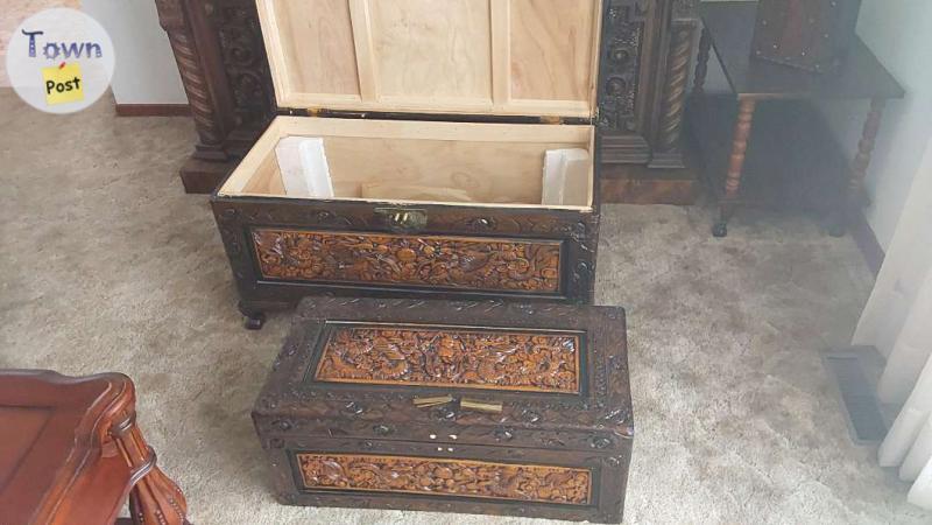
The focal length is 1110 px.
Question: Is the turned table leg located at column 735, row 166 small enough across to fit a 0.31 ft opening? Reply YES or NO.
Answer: YES

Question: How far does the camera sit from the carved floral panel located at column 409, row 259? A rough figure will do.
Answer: 9 ft, roughly.

